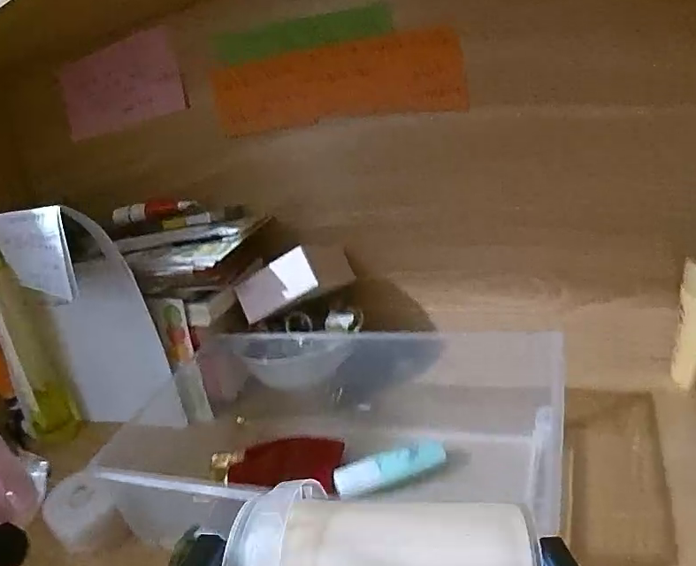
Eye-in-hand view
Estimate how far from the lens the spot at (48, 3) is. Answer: The camera is separated from the spot at (48, 3) by 295 mm.
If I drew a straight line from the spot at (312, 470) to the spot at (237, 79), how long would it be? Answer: Taking depth into account, the spot at (312, 470) and the spot at (237, 79) are 323 mm apart.
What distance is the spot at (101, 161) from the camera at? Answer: The spot at (101, 161) is at a depth of 510 mm.
